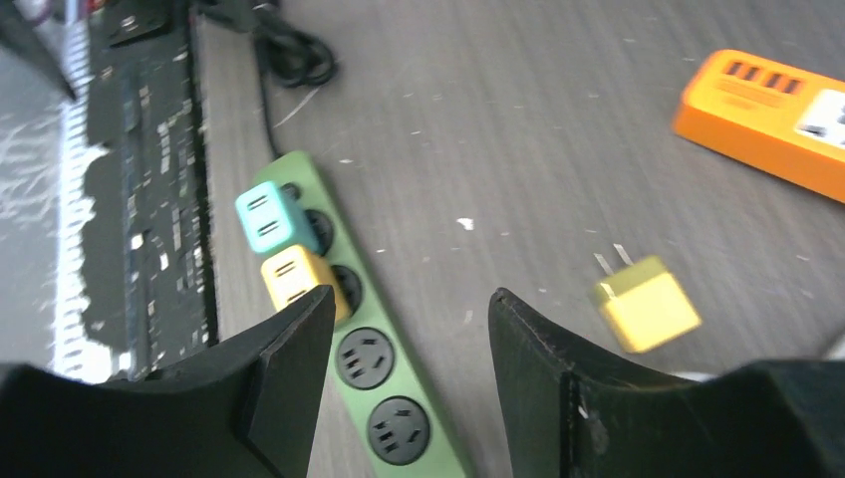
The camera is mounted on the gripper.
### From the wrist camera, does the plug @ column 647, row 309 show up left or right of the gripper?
Right

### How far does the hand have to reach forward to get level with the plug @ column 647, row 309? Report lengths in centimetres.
4.2 cm

